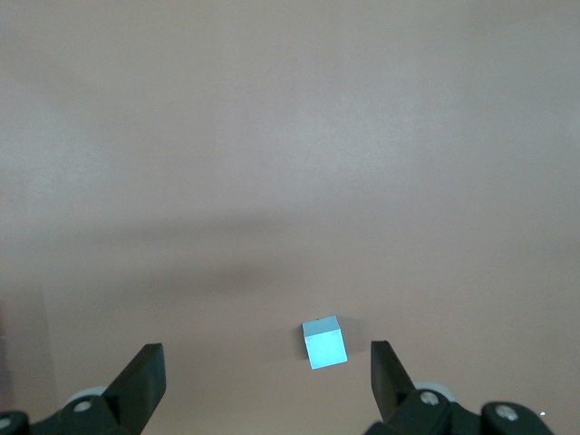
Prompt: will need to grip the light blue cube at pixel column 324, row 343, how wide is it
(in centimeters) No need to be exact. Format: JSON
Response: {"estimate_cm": 6}

